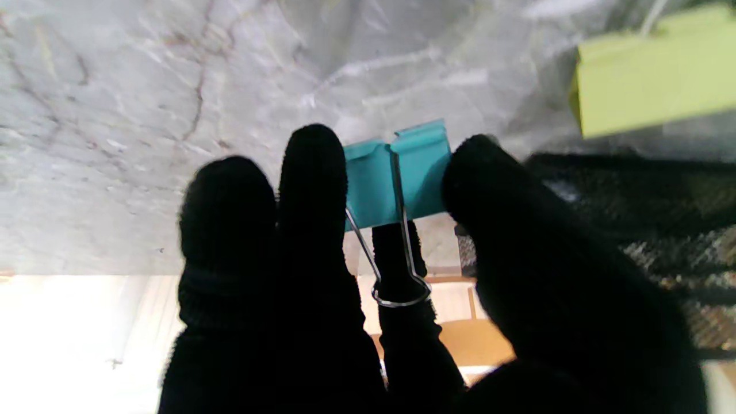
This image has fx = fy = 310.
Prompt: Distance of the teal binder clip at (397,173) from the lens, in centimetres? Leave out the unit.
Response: 10.8

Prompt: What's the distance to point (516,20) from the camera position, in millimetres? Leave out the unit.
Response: 86

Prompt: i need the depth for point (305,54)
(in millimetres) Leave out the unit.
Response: 95

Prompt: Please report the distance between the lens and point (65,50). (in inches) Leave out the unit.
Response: 3.6

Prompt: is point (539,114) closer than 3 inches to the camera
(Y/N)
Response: N

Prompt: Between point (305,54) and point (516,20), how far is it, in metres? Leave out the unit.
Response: 0.061

